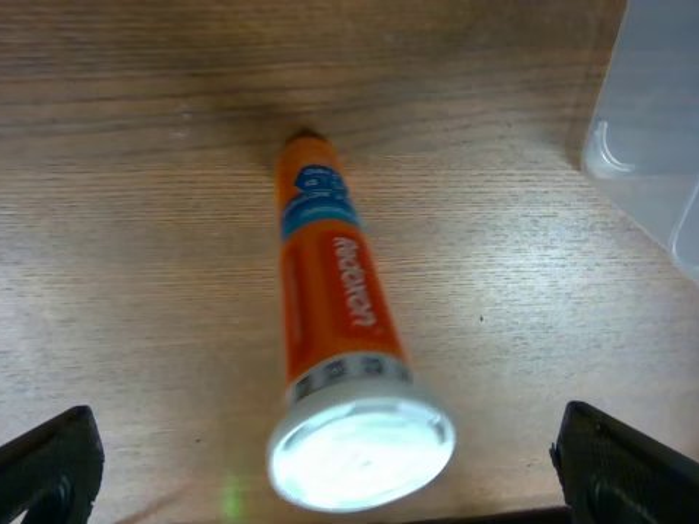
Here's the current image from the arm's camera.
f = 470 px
> Would the container at (692, 133) survive a crop that discards the left half of the image?
yes
> The container at (692, 133) would fall on which page of a book spread, left or right, if the image is printed as-is?
right
